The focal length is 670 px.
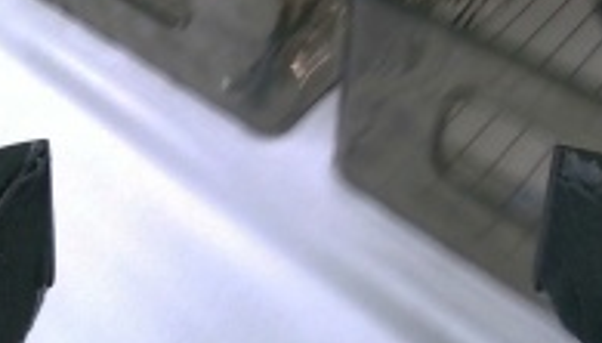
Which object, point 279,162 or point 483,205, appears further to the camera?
point 279,162

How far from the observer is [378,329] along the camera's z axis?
0.184 meters

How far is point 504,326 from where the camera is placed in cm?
18.6

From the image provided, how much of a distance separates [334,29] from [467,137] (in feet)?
0.207

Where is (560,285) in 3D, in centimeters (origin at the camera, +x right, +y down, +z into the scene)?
(3.5, 1.6, 9.8)

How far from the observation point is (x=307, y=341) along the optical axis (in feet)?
0.596

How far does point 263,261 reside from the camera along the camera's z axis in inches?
7.75

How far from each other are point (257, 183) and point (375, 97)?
54 mm

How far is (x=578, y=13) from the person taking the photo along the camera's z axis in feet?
0.877

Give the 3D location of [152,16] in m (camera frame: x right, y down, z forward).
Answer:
(-0.050, -0.053, 0.222)

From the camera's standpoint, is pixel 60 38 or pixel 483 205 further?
pixel 60 38

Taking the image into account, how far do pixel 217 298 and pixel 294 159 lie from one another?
0.055 meters

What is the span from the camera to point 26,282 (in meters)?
0.083

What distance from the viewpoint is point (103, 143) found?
225 millimetres

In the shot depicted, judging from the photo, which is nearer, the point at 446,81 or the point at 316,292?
the point at 446,81

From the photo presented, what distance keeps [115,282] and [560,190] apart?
133mm

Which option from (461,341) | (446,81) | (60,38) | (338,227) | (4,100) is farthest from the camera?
(60,38)

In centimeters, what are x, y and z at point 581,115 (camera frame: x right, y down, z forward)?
(5.5, -1.1, 14.0)

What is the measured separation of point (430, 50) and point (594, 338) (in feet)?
0.264

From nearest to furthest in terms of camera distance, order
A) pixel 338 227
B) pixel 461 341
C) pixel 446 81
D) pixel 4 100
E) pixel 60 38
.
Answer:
1. pixel 446 81
2. pixel 461 341
3. pixel 338 227
4. pixel 4 100
5. pixel 60 38

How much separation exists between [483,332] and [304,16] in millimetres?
100

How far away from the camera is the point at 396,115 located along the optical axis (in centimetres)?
17.8

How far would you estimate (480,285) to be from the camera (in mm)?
193
